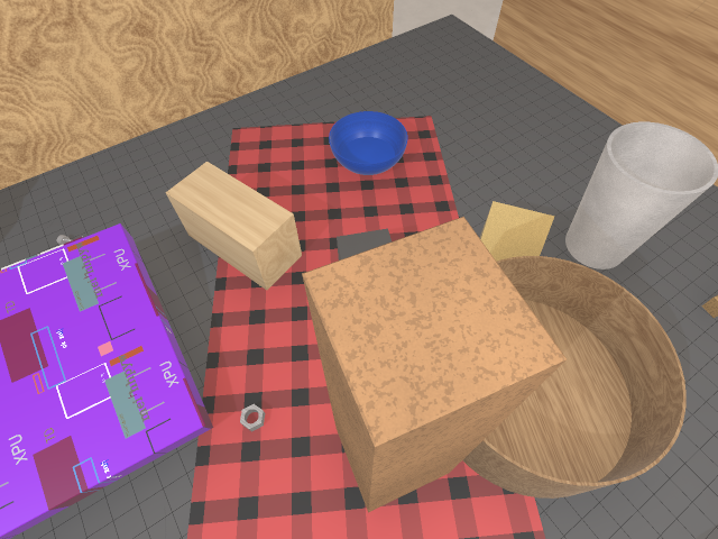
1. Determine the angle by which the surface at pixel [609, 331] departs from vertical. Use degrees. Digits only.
0
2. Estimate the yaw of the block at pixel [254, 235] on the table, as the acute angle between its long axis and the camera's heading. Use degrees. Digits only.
52
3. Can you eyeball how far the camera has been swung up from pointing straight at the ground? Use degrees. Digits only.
33
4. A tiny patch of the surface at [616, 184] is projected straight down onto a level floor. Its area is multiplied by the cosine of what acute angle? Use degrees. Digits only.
84
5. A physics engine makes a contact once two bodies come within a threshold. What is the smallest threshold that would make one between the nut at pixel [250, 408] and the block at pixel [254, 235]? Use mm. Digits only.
105
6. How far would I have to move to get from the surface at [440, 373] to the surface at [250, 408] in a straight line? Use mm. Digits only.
241
